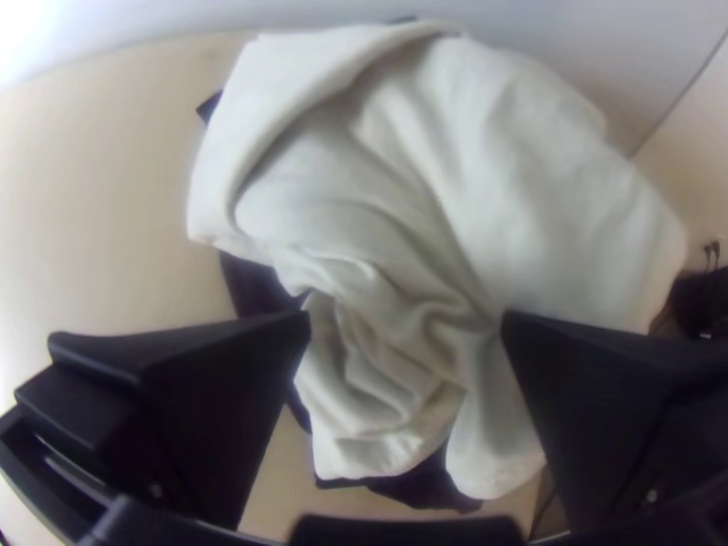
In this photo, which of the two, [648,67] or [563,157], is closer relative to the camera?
[563,157]

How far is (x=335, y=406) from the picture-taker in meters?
0.11

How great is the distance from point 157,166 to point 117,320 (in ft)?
0.40

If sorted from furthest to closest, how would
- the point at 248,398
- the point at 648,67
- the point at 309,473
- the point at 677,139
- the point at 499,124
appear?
the point at 677,139
the point at 648,67
the point at 309,473
the point at 499,124
the point at 248,398

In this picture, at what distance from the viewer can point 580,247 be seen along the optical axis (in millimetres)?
94

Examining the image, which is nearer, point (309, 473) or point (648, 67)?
point (309, 473)

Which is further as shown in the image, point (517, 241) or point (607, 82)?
point (607, 82)

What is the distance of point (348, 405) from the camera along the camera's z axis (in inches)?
4.28

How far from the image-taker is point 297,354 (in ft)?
0.35

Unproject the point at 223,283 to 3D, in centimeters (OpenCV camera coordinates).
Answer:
(-8.5, 0.8, 19.9)

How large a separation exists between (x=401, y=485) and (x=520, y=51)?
1.536ft

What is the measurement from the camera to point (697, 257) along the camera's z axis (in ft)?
2.44

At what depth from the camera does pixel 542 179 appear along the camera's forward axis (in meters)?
0.10

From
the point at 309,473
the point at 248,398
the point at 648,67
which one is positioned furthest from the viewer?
the point at 648,67

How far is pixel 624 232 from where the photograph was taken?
0.291 ft

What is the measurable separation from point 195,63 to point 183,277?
0.718 feet

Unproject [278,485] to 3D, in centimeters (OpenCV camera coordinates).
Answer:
(-5.1, 12.0, 16.5)

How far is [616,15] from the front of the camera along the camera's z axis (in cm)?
24.1

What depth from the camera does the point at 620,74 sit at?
32.1 cm

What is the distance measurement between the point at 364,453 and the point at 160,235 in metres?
0.20

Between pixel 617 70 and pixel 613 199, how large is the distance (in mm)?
422

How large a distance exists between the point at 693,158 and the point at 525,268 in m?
0.67

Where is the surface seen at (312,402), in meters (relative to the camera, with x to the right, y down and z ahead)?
(-0.018, 0.044, 0.112)
